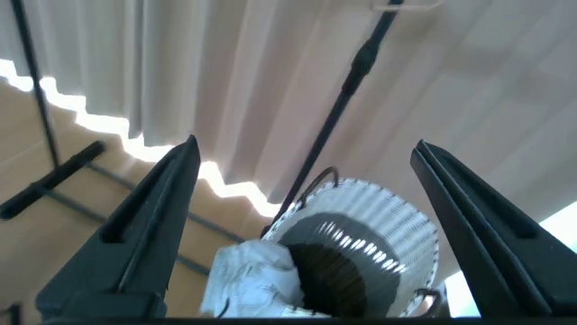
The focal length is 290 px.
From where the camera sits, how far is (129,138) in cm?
110.8

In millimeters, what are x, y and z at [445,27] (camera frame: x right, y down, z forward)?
(380, -319, 699)

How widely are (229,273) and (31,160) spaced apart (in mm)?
872

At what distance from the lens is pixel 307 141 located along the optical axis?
988mm

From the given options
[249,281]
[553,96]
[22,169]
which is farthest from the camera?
[22,169]

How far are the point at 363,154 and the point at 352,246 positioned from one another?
0.980 ft

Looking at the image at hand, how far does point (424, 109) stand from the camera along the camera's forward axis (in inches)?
33.20

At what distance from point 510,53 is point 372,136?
0.39 metres

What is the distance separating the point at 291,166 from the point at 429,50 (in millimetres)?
561

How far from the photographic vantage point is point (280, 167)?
1.09 meters

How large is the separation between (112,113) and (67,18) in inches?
12.35

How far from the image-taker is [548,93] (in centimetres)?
74.7

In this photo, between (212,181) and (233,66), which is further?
(212,181)

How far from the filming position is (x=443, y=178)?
162 mm

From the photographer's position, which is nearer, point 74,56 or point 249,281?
point 249,281

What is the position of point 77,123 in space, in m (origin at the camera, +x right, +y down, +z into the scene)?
(-0.771, -0.143, 1.085)

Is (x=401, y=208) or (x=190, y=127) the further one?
(x=190, y=127)

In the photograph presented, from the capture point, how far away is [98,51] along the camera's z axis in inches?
35.46

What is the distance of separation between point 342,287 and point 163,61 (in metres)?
0.89

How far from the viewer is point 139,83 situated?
0.96m

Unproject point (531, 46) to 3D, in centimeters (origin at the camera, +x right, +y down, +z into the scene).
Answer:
(57.4, -27.0, 68.9)

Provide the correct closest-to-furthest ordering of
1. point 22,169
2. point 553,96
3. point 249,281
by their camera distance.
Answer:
1. point 249,281
2. point 553,96
3. point 22,169

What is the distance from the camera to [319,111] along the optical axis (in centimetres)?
90.9
